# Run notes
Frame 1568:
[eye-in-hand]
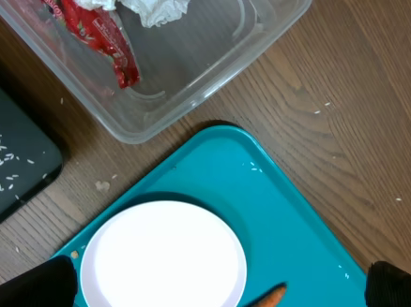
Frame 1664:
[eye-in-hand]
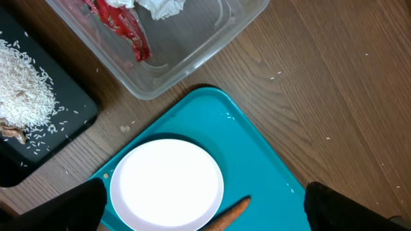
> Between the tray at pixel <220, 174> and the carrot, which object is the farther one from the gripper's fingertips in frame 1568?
carrot
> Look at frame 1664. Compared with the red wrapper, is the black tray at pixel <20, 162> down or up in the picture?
down
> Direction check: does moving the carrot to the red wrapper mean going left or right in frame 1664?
left
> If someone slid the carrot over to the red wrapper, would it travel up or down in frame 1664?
up
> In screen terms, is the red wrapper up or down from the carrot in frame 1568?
up
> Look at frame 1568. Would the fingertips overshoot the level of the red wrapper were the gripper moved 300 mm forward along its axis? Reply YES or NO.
YES
